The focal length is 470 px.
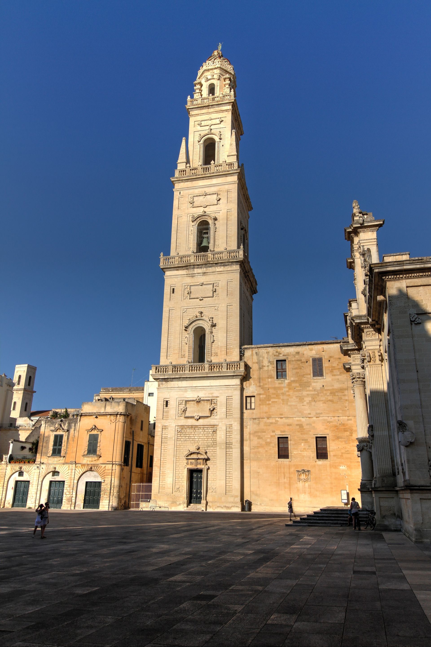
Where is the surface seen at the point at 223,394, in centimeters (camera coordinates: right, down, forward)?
(56, 518, 3428)

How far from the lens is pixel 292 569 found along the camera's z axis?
9180 millimetres

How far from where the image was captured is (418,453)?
13.7m

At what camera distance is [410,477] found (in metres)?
13.5

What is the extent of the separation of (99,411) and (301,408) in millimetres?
15651

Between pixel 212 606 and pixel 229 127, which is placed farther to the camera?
pixel 229 127

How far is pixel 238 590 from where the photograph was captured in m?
7.27

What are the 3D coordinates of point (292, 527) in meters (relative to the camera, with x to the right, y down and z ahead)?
(3.24, 8.62, 19.95)

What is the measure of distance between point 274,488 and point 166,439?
8323 millimetres

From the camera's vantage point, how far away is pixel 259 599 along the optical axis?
22.0 feet

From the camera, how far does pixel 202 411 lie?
34.2 meters

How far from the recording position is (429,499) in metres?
13.0

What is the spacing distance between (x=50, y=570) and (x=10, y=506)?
33334 millimetres

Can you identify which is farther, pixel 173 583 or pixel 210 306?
pixel 210 306

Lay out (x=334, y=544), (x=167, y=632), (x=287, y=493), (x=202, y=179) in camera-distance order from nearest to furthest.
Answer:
1. (x=167, y=632)
2. (x=334, y=544)
3. (x=287, y=493)
4. (x=202, y=179)

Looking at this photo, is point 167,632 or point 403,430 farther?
point 403,430

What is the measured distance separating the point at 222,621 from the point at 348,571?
4.20 meters

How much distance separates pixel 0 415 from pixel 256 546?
49002 mm

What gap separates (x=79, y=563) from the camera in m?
9.91

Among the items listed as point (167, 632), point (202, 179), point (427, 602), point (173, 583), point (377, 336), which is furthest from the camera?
point (202, 179)

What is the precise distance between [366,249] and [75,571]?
1814 cm

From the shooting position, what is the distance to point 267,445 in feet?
109

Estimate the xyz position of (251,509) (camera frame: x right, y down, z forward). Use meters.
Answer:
(2.45, 12.64, 32.09)
